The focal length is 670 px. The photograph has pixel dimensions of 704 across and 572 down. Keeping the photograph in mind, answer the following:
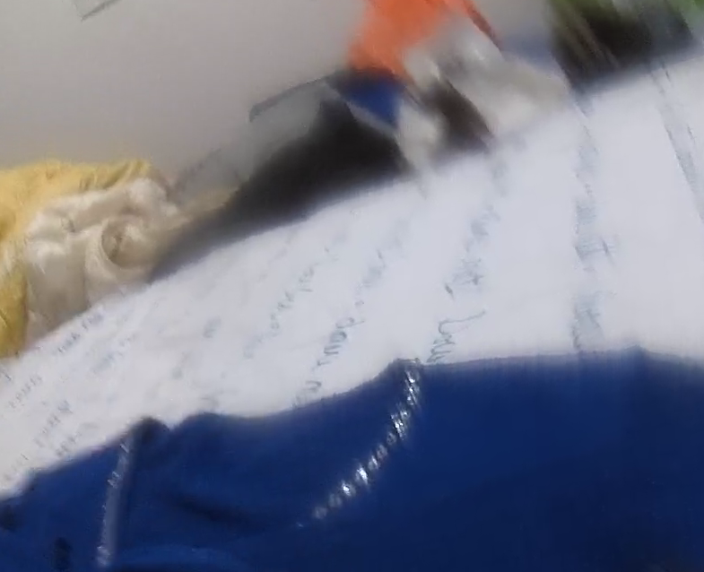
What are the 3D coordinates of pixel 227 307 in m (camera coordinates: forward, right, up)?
(0.492, -0.092, -0.014)

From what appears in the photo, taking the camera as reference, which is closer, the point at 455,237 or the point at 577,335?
the point at 577,335

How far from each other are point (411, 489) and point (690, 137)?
0.324m

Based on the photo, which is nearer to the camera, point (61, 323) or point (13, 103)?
point (61, 323)

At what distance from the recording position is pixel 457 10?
4.372ft

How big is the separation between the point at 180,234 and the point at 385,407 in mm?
562

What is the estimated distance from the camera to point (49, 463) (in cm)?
39.8

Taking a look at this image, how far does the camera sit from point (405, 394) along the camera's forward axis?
262 mm

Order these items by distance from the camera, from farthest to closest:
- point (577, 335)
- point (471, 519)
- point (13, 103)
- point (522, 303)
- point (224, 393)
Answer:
1. point (13, 103)
2. point (224, 393)
3. point (522, 303)
4. point (577, 335)
5. point (471, 519)

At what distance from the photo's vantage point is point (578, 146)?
1.529 ft

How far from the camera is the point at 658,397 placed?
0.619 ft

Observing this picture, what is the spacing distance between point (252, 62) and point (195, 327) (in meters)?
1.785

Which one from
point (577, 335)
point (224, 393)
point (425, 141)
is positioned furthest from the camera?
point (425, 141)

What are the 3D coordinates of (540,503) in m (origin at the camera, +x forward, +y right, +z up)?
(0.174, 0.052, -0.060)

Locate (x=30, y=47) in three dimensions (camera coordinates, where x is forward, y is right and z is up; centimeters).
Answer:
(192.6, -105.8, 81.9)

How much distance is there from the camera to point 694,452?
16.4 centimetres

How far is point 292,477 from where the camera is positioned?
246 mm

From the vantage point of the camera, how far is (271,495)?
0.241m

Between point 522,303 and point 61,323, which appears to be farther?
point 61,323

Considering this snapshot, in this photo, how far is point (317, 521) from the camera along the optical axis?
21.6 cm

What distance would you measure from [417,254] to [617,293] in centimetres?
16.2

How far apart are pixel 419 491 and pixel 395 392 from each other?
6.7 centimetres

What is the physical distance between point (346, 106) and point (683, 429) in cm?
86.2
